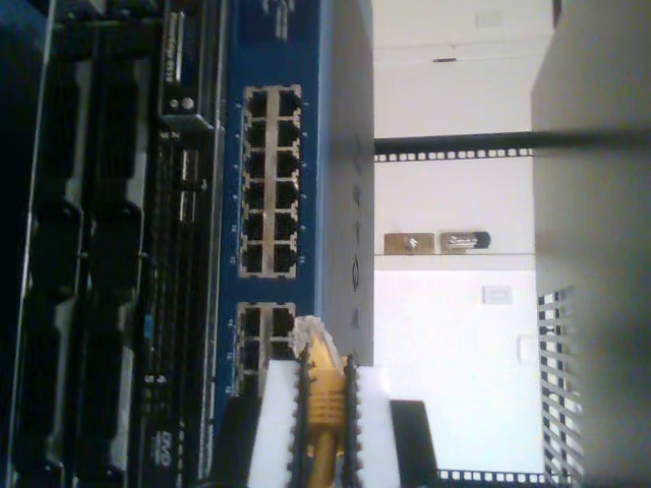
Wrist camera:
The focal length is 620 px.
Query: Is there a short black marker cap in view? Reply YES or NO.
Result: NO
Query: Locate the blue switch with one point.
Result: (267,63)
